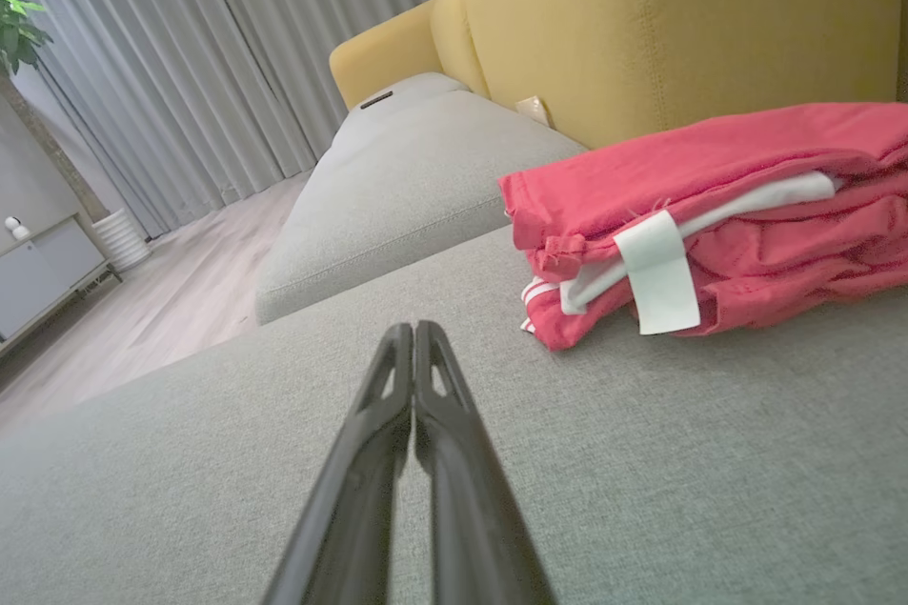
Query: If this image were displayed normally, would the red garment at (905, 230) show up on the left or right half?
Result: right
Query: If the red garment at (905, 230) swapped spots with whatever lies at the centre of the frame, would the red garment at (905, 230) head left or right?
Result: left
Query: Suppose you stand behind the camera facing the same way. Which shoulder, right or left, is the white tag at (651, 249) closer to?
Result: right
